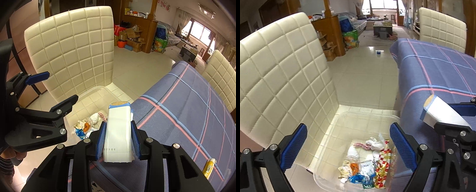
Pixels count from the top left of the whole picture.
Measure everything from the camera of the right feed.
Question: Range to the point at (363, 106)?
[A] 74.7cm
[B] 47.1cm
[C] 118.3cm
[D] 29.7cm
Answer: [C] 118.3cm

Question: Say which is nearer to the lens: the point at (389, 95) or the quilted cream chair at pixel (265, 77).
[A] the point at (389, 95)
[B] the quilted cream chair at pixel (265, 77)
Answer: [B] the quilted cream chair at pixel (265, 77)

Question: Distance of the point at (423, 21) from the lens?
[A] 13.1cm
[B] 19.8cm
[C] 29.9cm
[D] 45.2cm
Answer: [D] 45.2cm

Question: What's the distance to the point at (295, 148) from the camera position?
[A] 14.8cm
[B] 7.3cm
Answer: [B] 7.3cm

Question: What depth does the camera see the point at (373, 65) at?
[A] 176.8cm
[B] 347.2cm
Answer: [A] 176.8cm

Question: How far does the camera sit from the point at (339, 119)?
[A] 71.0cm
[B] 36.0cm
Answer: [B] 36.0cm

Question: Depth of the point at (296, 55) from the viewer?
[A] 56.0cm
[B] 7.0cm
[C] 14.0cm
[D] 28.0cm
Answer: [D] 28.0cm

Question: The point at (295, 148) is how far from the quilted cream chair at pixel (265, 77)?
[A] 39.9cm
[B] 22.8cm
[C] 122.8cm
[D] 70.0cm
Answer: [B] 22.8cm

